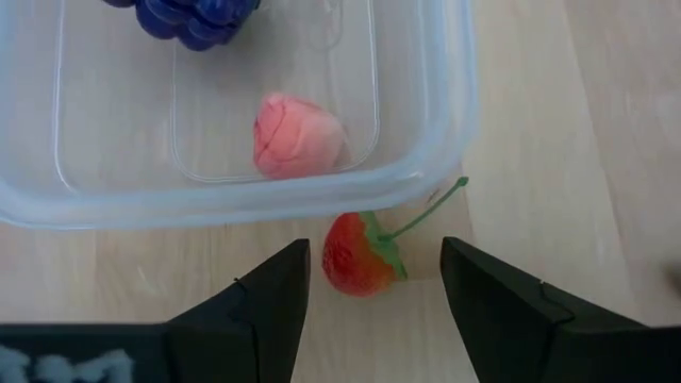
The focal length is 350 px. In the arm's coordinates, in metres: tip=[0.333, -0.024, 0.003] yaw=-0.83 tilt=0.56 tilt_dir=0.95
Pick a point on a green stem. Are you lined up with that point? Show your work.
Green stem: pixel (430, 209)
Where the gripper would land: (375, 251)
Offset right in the picture ~ 0.018 m
Offset up in the picture ~ 0.014 m
Picture right, in the arm's axes = (cos(yaw), sin(yaw)) = (cos(-0.83), sin(-0.83)) = (0.675, -0.738)
Picture up, in the arm's axes = (-sin(yaw), cos(yaw)) = (0.738, 0.675)
Move = offset right * picture right + offset up * picture up = 0.018 * (0.675, -0.738) + 0.014 * (0.738, 0.675) = (0.022, -0.004) m
Target = tip + move = (0.333, -0.024) + (0.022, -0.004) = (0.355, -0.028) m
Length of the move = sqrt(0.022**2 + (-0.004)**2) = 0.022 m
Lined up (within 0.02 m)? 0.022 >= 0.02, so no
